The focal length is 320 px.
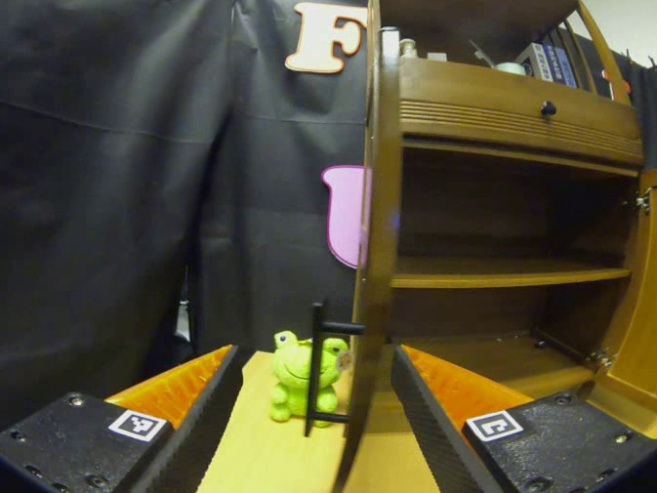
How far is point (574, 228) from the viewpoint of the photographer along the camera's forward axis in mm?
602

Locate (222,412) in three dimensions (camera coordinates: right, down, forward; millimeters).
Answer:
(-42, 79, 106)

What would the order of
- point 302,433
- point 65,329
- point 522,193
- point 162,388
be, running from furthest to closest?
point 522,193 → point 302,433 → point 65,329 → point 162,388

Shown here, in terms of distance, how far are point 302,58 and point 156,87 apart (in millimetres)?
429

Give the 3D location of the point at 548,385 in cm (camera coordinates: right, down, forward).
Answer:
(43.0, 33.0, 44.8)

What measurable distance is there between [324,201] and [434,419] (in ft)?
2.268

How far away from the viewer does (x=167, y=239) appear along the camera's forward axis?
560 millimetres

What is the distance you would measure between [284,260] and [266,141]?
0.337 m

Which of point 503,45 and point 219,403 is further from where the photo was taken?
point 503,45

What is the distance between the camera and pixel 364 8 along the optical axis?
0.674 metres

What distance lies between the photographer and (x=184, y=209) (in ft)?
1.959

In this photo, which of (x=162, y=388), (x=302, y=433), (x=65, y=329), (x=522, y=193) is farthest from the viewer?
(x=522, y=193)

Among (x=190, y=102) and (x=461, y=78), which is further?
(x=190, y=102)

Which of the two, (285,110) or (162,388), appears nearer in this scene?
(162,388)

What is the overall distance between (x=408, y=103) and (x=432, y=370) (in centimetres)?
38.2

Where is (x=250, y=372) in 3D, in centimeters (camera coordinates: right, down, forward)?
(-17.9, 34.4, 67.2)

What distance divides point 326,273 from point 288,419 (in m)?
0.401

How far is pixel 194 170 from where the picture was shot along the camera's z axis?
60.2 cm

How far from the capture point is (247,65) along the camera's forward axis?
0.686 m

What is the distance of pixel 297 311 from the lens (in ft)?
2.554

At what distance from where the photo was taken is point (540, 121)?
0.357m

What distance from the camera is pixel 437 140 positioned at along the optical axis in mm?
390

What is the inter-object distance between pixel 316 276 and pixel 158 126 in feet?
1.739
